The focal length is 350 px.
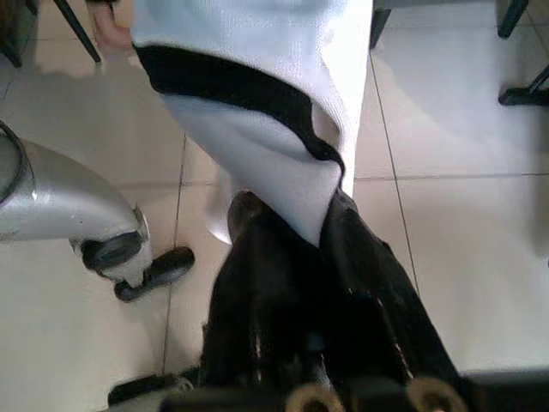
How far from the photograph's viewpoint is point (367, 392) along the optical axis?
2.37 inches

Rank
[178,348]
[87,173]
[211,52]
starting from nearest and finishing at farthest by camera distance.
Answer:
1. [211,52]
2. [87,173]
3. [178,348]

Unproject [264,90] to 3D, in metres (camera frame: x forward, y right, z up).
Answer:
(0.061, -0.001, 0.020)

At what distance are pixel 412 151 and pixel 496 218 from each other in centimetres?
26.0

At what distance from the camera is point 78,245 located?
1.482ft

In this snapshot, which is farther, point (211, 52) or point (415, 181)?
point (415, 181)

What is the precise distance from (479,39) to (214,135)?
1.23 metres

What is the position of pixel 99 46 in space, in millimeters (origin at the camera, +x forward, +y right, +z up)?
(1068, -540, 482)

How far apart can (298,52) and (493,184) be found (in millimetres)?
970

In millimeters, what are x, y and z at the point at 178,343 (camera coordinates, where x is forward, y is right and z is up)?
(733, -200, -305)

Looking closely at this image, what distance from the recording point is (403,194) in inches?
34.06

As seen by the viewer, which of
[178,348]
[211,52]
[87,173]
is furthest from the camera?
[178,348]

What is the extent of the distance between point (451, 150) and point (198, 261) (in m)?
0.70

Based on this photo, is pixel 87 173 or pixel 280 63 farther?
pixel 87 173

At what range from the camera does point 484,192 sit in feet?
2.80

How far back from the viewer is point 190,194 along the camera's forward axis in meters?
0.87

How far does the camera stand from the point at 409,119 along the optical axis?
93.3cm

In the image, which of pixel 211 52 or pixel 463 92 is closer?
pixel 211 52

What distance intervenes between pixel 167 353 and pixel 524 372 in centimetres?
77.9

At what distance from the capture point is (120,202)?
445mm

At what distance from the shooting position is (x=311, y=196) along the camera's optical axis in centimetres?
6.3

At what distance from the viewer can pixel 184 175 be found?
0.90 metres

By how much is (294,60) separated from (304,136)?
0.01m
